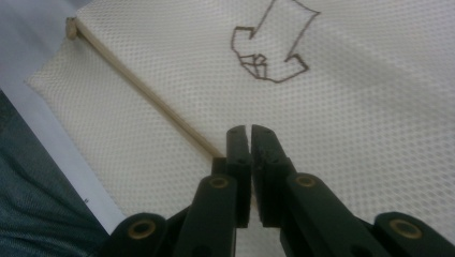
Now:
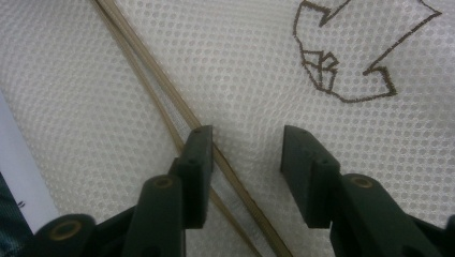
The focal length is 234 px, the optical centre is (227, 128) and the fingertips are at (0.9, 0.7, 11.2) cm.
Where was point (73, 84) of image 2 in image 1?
[110, 114]
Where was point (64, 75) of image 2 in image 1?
[101, 110]
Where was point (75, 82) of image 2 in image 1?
[111, 113]
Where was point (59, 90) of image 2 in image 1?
[101, 120]
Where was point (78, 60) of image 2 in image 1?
[107, 99]
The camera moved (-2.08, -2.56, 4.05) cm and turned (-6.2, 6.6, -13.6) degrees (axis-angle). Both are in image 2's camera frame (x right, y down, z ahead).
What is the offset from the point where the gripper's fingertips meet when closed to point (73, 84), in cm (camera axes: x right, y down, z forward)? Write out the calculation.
In image 1: (110, 114)
Lens distortion: small
Without the rotation = (110, 114) rotated by (6.2, -6.6, 13.6) degrees = (82, 54)
Parallax in y = 54 - 84 = -30 px
Pixels from centre = 54 - 128 = -74 px
Depth = (focal length * move down - pixels from centre * move ahead) / parallax = (234 * (-2.56) - (-74) * 4.05) / (-30) = (-599.04 - (-299.7)) / (-30) = -299.34 / (-30) = 10.0 cm
Right of the camera = (x - centre x) * depth / focal length = (73 - 227) * 10.0 / 234 = -6.6 cm
Down from the camera = (y - centre y) * depth / focal length = (84 - 128) * 10.0 / 234 = -1.9 cm
From the fingertips = (right, down, depth) - fingertips = (-6.6, -1.9, 10.0) - (0.9, 0.7, 11.2) = (-7.5, -2.6, -1.2) cm
Between the fingers? no
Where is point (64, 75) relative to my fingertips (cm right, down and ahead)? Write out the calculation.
In image 1: (101, 110)
Lens distortion: small
Without the rotation = (101, 110) rotated by (6.2, -6.6, 13.6) degrees = (73, 47)
Parallax in y = 47 - 75 = -28 px
Pixels from centre = 47 - 128 = -81 px
Depth = (focal length * move down - pixels from centre * move ahead) / parallax = (234 * (-2.56) - (-81) * 4.05) / (-28) = (-599.04 - (-328.05)) / (-28) = -270.99 / (-28) = 9.7 cm
Right of the camera = (x - centre x) * depth / focal length = (64 - 227) * 9.7 / 234 = -6.8 cm
Down from the camera = (y - centre y) * depth / focal length = (75 - 128) * 9.7 / 234 = -2.2 cm
From the fingertips = (right, down, depth) - fingertips = (-6.8, -2.2, 9.7) - (0.9, 0.7, 11.2) = (-7.7, -2.9, -1.5) cm
Between the fingers? no
